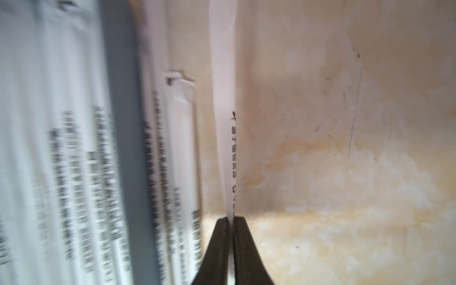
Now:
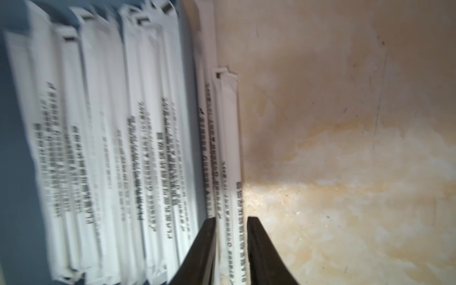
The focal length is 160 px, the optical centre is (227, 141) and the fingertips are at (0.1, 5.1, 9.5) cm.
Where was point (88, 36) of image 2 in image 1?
out of view
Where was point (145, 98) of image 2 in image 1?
[73, 106]
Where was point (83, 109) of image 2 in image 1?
out of view
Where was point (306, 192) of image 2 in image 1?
[274, 220]
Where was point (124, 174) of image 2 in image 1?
[46, 202]
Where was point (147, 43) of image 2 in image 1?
[71, 34]
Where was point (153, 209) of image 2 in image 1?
[88, 244]
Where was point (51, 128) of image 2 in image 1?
out of view
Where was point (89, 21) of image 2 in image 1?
out of view
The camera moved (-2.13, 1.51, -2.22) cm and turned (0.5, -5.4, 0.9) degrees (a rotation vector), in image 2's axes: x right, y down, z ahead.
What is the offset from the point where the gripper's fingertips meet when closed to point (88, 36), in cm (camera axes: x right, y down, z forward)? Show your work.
Match in image 1: out of view, so can't triangulate
Depth by eye ≈ 13.6 cm
Right of the camera ≈ -11.8 cm
Down from the camera ≈ -8.3 cm
Offset = (right, down, depth) − fingertips = (-11.8, -8.3, 13.6) − (0.1, 5.1, 9.5) = (-11.9, -13.4, 4.1) cm
Would the fingertips close on that exact spot? no
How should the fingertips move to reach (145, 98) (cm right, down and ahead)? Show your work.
Match in image 1: (73, 106)
Lens distortion: small
With the camera's turn undone = (73, 106) rotated by (-0.5, 5.4, -0.9) degrees = (99, 112)
Parallax in x = 99 − 145 = -46 px
Pixels from centre = 99 − 227 = -128 px
Depth = (focal length × move right − pixels from centre × move ahead) ÷ parallax = (160 × (-2.13) − (-128) × (-2.22)) ÷ (-46) = (-340.8 − 284.16) ÷ (-46) = -624.96 ÷ (-46) = 13.6 cm
Right of the camera ≈ -7.0 cm
Down from the camera ≈ -3.4 cm
Offset = (right, down, depth) − fingertips = (-7.0, -3.4, 13.6) − (0.1, 5.1, 9.5) = (-7.1, -8.5, 4.1) cm
Would the fingertips close on that exact spot? no
